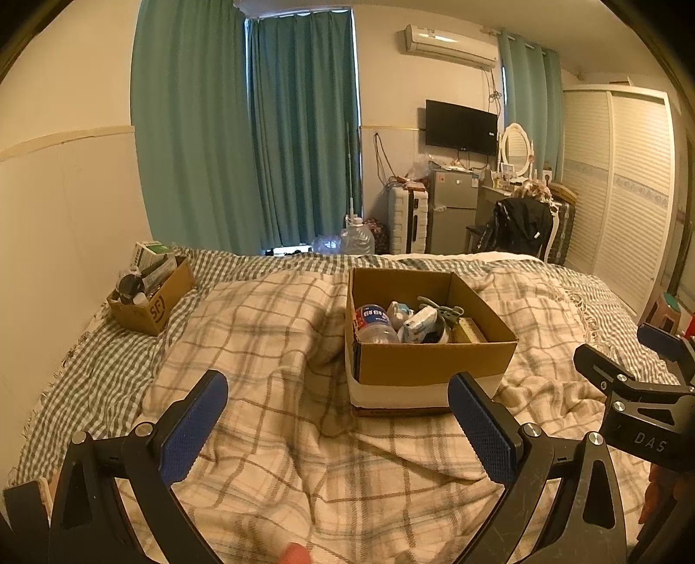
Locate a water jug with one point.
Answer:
[356,237]

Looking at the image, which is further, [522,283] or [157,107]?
[157,107]

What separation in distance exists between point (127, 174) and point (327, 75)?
6.222 ft

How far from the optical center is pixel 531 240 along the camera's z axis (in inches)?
47.23

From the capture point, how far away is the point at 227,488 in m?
0.193

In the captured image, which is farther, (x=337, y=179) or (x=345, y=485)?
(x=337, y=179)

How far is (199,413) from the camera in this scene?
8.0 centimetres

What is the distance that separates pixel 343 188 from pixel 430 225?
2.691ft

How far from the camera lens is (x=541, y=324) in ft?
1.275

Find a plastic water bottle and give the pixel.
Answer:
(374, 323)

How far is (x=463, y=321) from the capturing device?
0.341 m

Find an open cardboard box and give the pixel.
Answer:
(434, 360)

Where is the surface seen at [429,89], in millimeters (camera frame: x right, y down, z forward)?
(792, -1789, 1696)

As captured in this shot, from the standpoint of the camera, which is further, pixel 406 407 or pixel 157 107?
pixel 157 107

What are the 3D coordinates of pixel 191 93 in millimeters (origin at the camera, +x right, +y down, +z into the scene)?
(-771, -1069, 939)

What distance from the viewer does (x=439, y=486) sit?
8.24 inches

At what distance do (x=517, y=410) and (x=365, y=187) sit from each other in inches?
90.13

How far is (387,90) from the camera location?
1.771m

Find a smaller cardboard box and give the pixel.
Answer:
[152, 300]

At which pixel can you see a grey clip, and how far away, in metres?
(443, 310), 0.365 metres

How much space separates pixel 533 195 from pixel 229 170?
76.96 inches

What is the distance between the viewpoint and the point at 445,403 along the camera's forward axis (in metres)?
0.272
